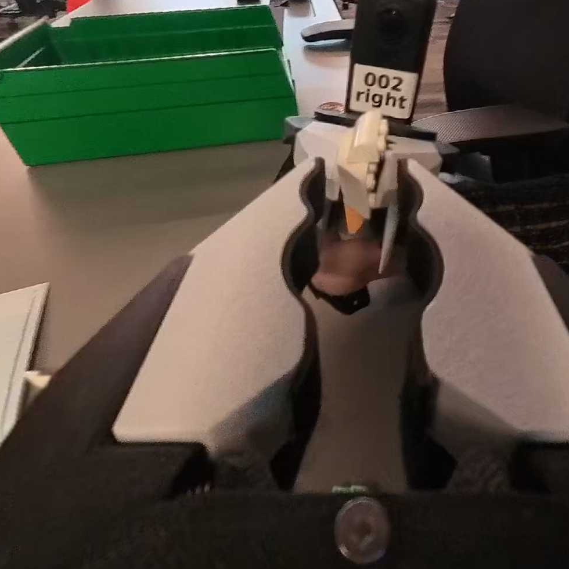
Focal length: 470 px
pixel x=453, y=515 depth (from camera) ... 5.3cm
3D distance between pixel x=280, y=292 and pixel x=61, y=147 ... 49.4cm
additional distance pixel x=61, y=147 beyond pixel x=391, y=529 ... 45.2cm
pixel x=443, y=496 depth from viewpoint ... 5.5cm
spatial distance pixel x=179, y=428 to pixel x=453, y=515 ... 3.7cm
